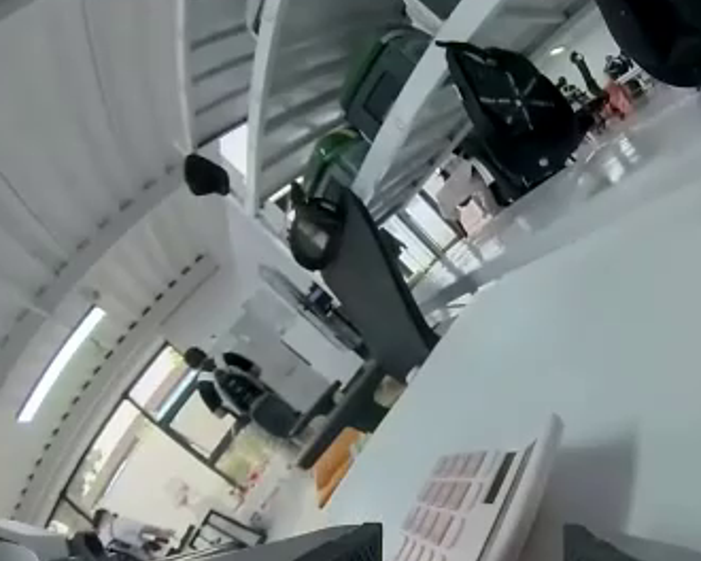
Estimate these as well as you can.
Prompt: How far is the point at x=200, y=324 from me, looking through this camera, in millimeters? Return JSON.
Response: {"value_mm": 4358}

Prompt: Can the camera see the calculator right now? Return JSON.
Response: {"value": true}

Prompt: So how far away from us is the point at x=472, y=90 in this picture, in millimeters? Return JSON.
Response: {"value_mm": 473}

